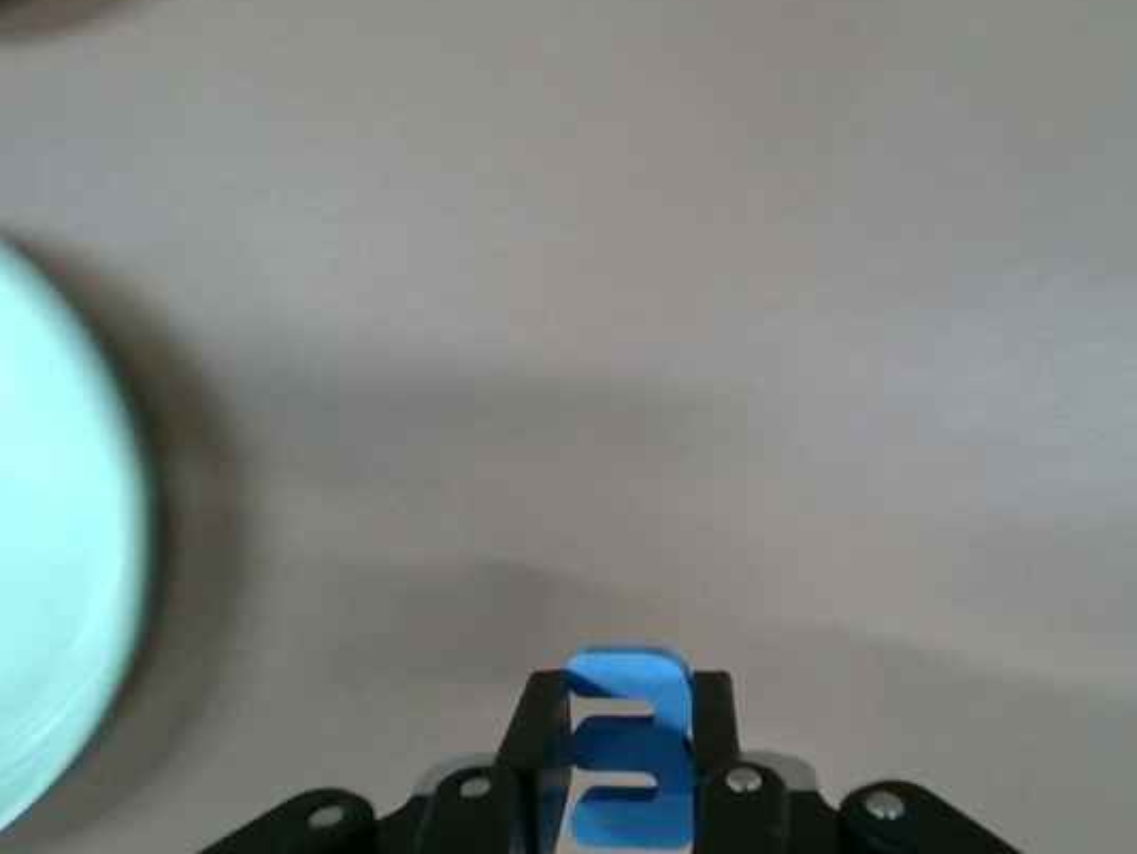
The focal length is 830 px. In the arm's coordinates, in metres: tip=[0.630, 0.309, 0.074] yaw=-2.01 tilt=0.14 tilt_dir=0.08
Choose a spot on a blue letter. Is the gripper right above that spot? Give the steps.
Blue letter: at (631, 750)
Spot straight below the gripper: (629, 714)
Error right in the image ≈ 0.003 m
Error up in the image ≈ -0.001 m
Image right, in the arm's axes = (cos(yaw), sin(yaw)) = (cos(-2.01), sin(-2.01)) = (-0.425, -0.905)
Image up, in the arm's axes = (-sin(yaw), cos(yaw)) = (0.905, -0.425)
Move = error right × image right + error up × image up = 0.003 × (-0.425, -0.905) + (-0.001) × (0.905, -0.425) = (-0.002, -0.002) m
New position = tip + move = (0.630, 0.309) + (-0.002, -0.002) = (0.628, 0.307) m
Length of the move = √((-0.002)² + (-0.002)²) = 0.003 m
Lined up (within 0.02 m)? 0.003 < 0.02, so yes
